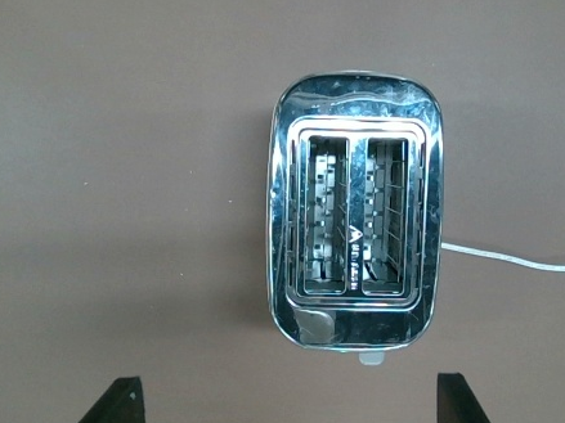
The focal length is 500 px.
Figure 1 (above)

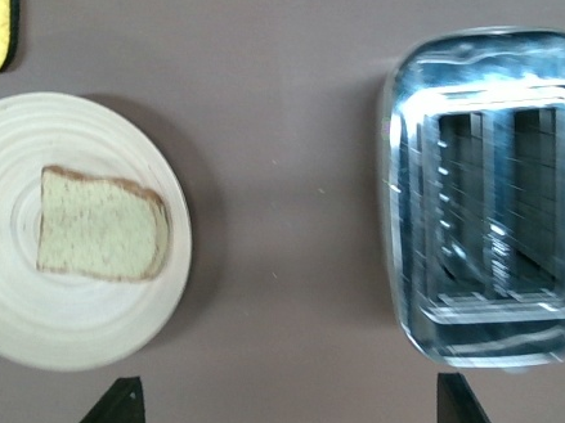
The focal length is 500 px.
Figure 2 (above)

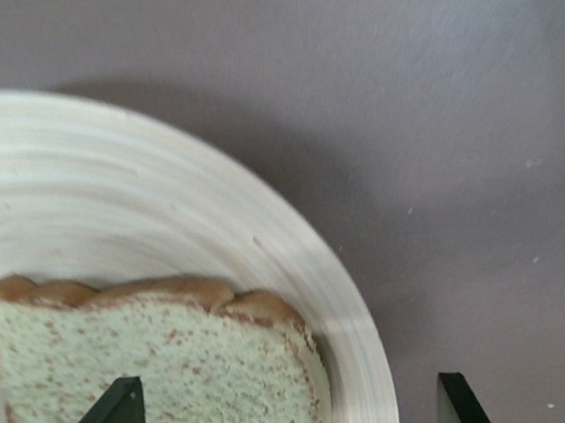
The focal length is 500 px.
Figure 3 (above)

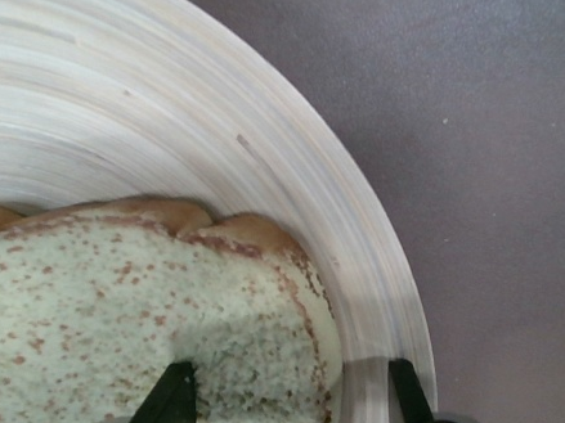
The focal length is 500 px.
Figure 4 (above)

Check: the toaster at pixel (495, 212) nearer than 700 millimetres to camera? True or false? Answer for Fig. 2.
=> true
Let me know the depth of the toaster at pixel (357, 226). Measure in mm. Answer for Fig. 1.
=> 441
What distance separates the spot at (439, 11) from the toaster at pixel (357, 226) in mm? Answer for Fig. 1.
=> 323
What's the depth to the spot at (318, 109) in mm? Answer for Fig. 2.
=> 533
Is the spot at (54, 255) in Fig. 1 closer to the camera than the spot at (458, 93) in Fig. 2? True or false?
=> false
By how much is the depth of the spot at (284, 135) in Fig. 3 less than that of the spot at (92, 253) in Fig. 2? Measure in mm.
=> 332
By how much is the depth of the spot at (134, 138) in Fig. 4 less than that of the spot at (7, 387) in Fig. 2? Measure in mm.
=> 485
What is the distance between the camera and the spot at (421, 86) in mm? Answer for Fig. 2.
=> 341
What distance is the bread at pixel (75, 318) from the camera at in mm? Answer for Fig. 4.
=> 159
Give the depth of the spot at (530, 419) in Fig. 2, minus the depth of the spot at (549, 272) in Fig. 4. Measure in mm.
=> 373
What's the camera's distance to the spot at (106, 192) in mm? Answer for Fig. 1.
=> 630
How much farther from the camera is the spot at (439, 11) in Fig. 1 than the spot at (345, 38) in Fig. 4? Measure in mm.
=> 418
